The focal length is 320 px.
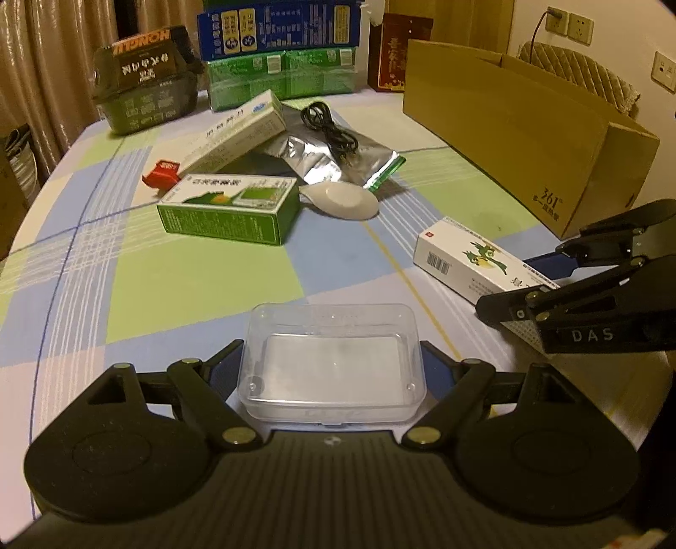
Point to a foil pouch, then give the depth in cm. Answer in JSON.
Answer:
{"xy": [334, 161], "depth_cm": 27.2}

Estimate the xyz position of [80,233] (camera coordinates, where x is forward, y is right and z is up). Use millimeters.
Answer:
(260, -272, 38)

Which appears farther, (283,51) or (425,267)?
(283,51)

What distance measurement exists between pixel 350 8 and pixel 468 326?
539 millimetres

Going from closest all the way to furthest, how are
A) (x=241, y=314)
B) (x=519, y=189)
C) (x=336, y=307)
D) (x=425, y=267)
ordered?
1. (x=336, y=307)
2. (x=241, y=314)
3. (x=425, y=267)
4. (x=519, y=189)

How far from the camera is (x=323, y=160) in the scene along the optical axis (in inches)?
10.78

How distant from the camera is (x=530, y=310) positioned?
142mm

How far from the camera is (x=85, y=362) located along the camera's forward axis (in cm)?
16.2

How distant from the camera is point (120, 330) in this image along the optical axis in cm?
18.4

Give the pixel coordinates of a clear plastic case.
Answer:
(332, 363)

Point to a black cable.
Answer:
(330,131)

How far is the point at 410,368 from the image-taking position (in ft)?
0.422

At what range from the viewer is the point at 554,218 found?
0.827 ft

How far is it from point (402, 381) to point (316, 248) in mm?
140

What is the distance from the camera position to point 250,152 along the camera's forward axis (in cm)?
29.9

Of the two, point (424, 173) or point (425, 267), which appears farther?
point (424, 173)

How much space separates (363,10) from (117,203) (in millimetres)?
495

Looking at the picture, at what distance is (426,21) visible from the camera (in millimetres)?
429

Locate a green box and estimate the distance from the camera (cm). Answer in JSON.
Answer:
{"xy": [228, 209], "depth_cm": 23.0}

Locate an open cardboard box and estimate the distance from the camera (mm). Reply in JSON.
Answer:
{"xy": [528, 127], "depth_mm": 246}

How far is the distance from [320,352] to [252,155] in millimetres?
242

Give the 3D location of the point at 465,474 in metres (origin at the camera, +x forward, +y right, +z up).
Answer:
(0.045, 0.025, -0.038)
